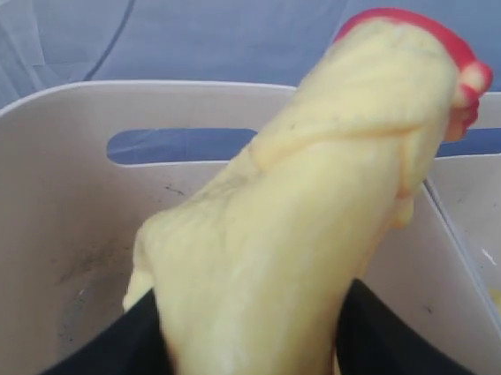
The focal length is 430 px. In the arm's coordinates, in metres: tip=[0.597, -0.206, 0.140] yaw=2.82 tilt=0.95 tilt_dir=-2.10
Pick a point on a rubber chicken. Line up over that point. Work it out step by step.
Rubber chicken: pixel (249, 265)
Going straight down, the gripper lands at: (262, 307)
Offset right in the image: about -0.016 m
Offset up in the image: about -0.006 m, after correcting for the viewing angle (in raw pixels, the point is above the landing spot)
Image right, in the arm's axes = (cos(yaw), sin(yaw)) = (cos(2.82), sin(2.82)) = (-0.949, 0.316)
Image up, in the arm's axes = (-sin(yaw), cos(yaw)) = (-0.316, -0.949)
Move = offset right * image right + offset up * image up = -0.016 * (-0.949, 0.316) + (-0.006) * (-0.316, -0.949) = (0.017, 0.001) m
New position = tip + move = (0.597, -0.206) + (0.017, 0.001) = (0.614, -0.205) m
Length of the move = sqrt(0.017^2 + 0.001^2) = 0.017 m
Lined up to begin with (within 0.02 m)? 0.017 < 0.02, so yes
